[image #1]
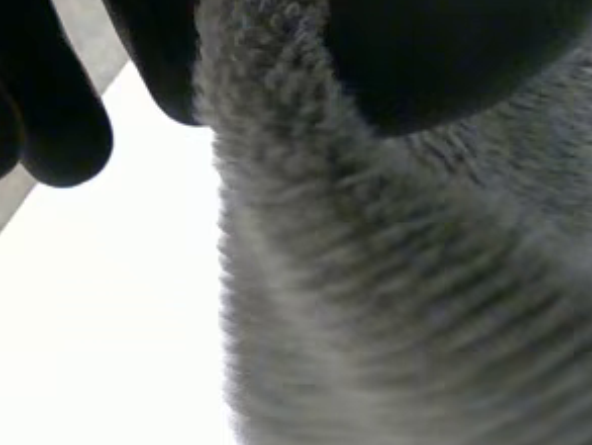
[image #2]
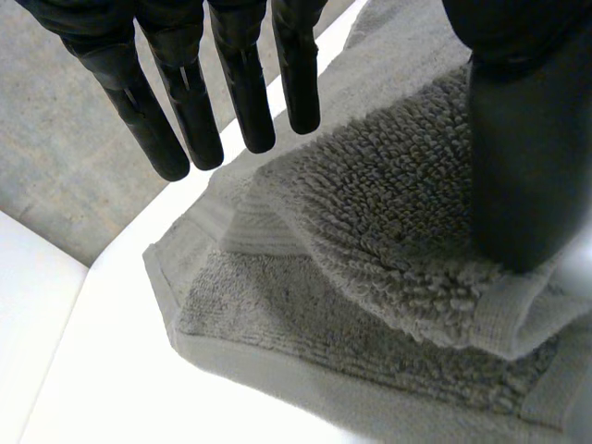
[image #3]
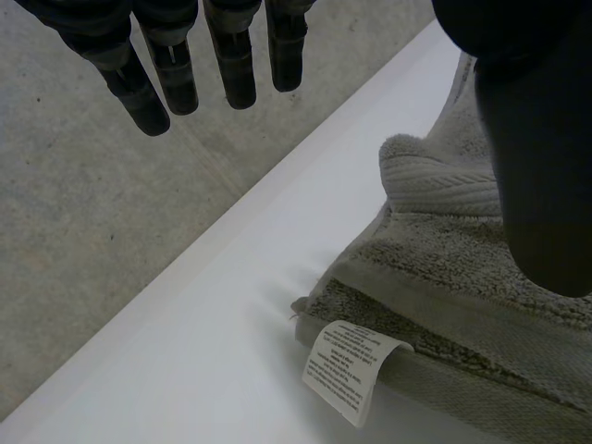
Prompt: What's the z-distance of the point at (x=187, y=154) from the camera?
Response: Approx. 0.638 m.

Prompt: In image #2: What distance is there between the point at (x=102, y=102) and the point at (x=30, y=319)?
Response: Approx. 0.357 m.

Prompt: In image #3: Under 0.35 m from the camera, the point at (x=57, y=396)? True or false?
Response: False.

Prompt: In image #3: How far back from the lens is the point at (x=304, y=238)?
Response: Approx. 0.400 m.

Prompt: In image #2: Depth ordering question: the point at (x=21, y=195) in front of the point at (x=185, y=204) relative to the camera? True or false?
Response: False.

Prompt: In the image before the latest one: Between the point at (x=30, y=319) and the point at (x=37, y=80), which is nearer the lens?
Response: The point at (x=30, y=319).

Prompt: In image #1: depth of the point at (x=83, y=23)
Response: Approx. 0.708 m.

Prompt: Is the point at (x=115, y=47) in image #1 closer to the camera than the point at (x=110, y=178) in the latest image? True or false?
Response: False.

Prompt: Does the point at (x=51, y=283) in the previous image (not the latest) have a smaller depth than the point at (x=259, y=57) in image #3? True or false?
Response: True.

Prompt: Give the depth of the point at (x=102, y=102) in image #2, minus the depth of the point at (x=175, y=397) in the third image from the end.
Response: 0.163 m.

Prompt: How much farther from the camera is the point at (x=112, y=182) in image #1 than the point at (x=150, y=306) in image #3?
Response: 0.092 m.

